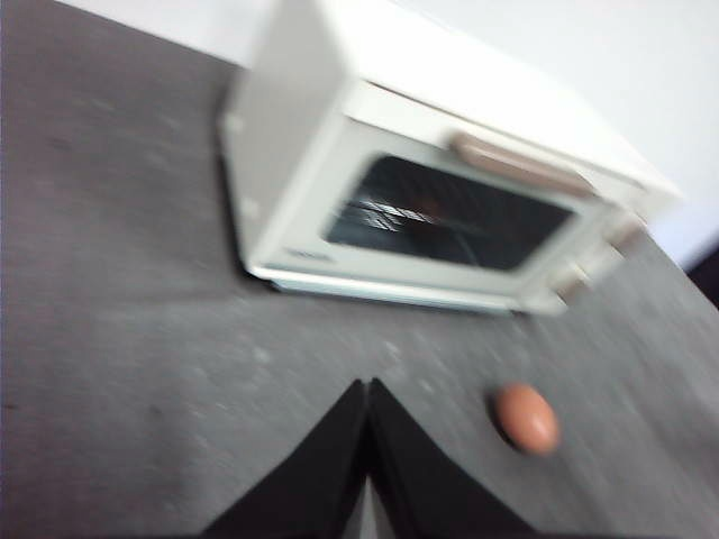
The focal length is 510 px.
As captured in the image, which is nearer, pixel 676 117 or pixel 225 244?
pixel 225 244

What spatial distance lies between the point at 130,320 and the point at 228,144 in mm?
204

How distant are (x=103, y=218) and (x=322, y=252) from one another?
0.560ft

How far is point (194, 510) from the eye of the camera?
0.283m

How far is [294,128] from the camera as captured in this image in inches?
13.41

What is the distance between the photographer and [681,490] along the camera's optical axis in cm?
51.0

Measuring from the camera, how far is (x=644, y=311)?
77.8 cm

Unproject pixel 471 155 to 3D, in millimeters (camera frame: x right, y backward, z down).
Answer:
(65, -323, -73)

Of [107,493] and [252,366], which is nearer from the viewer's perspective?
[107,493]

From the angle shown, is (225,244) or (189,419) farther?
(225,244)

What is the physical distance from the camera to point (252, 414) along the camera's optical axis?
0.340 metres

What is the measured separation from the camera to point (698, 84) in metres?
0.975

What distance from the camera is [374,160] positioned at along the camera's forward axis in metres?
0.339

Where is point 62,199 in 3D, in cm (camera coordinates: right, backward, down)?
(-23.2, -38.9, -5.4)

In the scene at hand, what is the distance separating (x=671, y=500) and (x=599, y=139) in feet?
1.150

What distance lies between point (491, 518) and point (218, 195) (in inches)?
17.91

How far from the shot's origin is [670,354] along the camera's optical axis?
0.716 metres

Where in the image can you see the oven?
(449, 202)

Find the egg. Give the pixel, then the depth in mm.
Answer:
[527,419], 426 mm
